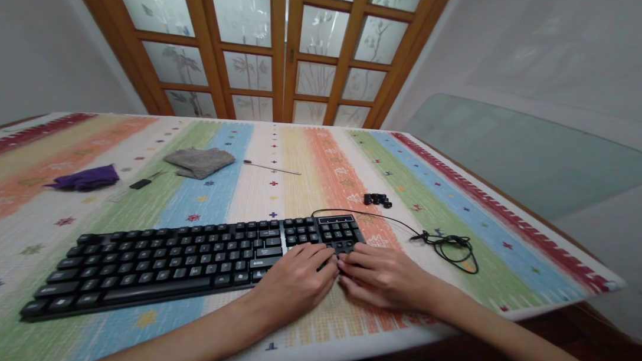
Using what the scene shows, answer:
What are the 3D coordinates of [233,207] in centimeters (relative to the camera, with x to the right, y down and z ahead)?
(-18.1, 7.6, 37.0)

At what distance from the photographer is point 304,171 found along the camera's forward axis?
513 millimetres

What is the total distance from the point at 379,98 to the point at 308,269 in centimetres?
237.1

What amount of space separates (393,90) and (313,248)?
238.5cm

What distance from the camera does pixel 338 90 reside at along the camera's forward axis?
1.974 metres

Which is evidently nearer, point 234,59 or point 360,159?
point 360,159

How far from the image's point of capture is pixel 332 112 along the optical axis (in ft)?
7.079

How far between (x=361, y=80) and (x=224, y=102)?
1.426m

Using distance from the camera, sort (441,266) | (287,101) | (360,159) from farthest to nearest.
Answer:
(287,101) → (360,159) → (441,266)

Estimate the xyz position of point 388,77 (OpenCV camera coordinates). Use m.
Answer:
(0.684, -1.389, 1.921)

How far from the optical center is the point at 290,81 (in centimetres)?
177.5

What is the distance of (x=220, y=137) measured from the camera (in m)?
0.615

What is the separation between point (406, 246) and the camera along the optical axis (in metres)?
0.361

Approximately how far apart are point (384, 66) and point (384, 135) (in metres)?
1.553

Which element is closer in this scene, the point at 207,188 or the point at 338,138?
the point at 207,188

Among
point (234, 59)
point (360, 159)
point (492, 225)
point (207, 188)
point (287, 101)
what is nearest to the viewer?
point (207, 188)

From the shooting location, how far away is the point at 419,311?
22.1 centimetres

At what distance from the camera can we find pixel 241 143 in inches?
23.37

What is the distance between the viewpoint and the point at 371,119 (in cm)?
227.5

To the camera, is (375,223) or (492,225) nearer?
(375,223)

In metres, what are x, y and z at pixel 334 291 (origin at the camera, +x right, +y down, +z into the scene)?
(0.020, 0.218, 0.272)

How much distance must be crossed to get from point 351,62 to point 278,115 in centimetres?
98.5

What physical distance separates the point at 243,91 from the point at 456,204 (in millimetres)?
2121
